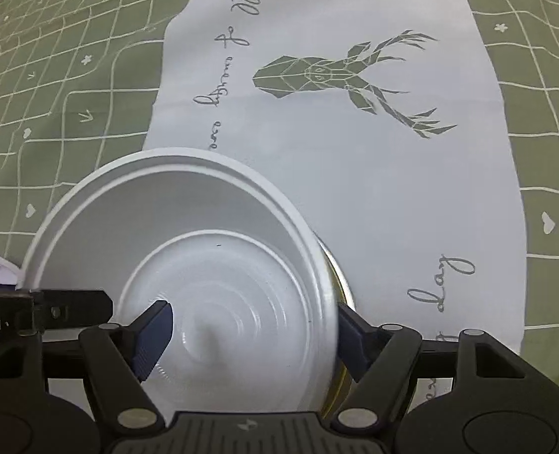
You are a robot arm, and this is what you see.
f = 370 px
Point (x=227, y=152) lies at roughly 0.29m from the camera.
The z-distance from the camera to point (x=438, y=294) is 0.23m.
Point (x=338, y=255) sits 0.25m from the camera.
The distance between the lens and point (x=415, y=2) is 0.30m.
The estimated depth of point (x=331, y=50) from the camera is 0.30m.
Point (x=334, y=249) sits 0.25m from the camera.
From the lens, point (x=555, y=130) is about 0.24m away.
